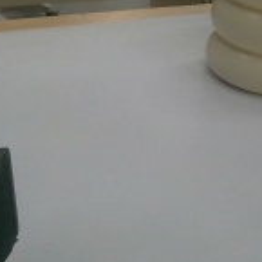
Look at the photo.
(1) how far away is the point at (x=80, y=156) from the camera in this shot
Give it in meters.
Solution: Approximately 0.238 m.
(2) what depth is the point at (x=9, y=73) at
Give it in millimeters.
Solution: Roughly 326 mm from the viewpoint.
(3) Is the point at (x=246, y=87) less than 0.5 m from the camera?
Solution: Yes.
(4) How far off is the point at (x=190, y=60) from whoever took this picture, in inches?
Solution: That's 14.3 in.
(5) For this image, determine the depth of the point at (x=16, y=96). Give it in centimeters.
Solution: The depth is 29.4 cm.
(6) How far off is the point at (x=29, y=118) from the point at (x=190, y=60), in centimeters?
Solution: Just about 16.5 cm.
